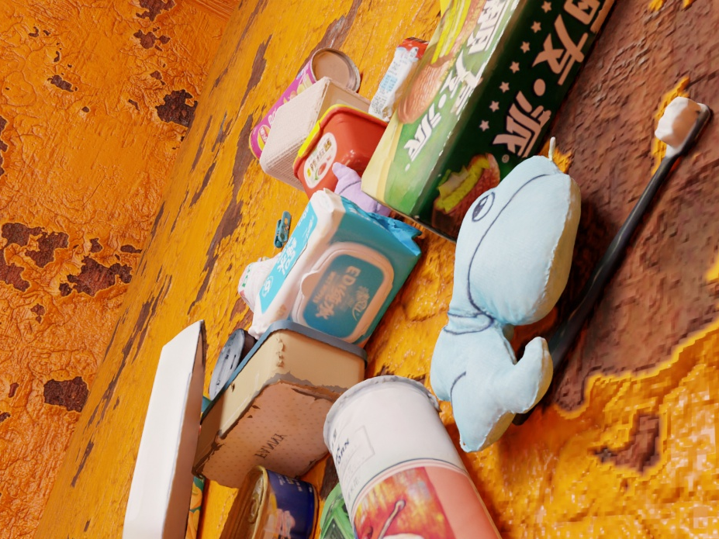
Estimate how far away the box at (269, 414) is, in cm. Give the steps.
Opposite edges: (306, 327), (228, 487)
Real size parallel to the image plane: about 14.3 cm
Size in the image = sqrt((306 - 228)^2 + (487 - 327)^2) = 178 px
Focal length: about 710 px
Depth = focal length * real size / size in the image = 710 * 14.3 / 178 = 57.0 cm
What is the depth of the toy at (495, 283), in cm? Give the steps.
Opposite edges: (529, 157), (477, 451)
Real size parallel to the image plane: about 16.2 cm
Size in the image = sqrt((529 - 477)^2 + (451 - 157)^2) = 299 px
Depth = focal length * real size / size in the image = 710 * 16.2 / 299 = 38.5 cm
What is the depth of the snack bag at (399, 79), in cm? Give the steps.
Opposite edges: (416, 38), (377, 117)
Real size parallel to the image plane: about 8.9 cm
Size in the image = sqrt((416 - 377)^2 + (117 - 38)^2) = 88 px
Depth = focal length * real size / size in the image = 710 * 8.9 / 88 = 71.8 cm
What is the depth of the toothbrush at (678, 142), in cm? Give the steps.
Opposite edges: (695, 102), (548, 346)
Real size parallel to the image plane: about 14.1 cm
Size in the image = sqrt((695 - 548)^2 + (346 - 102)^2) = 285 px
Depth = focal length * real size / size in the image = 710 * 14.1 / 285 = 35.1 cm
